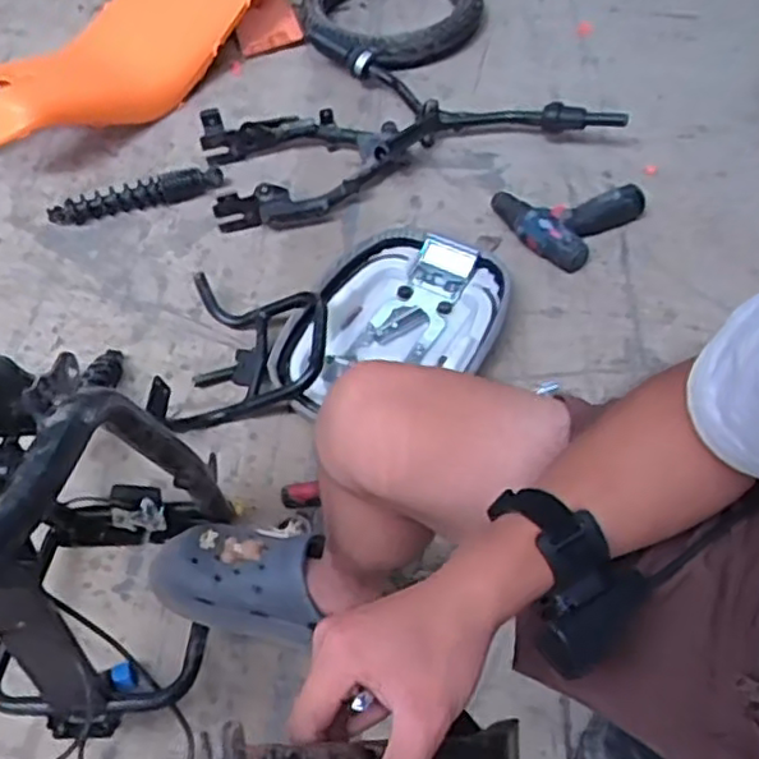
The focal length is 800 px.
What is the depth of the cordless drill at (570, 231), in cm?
127.6
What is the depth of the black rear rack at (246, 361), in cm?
109.3
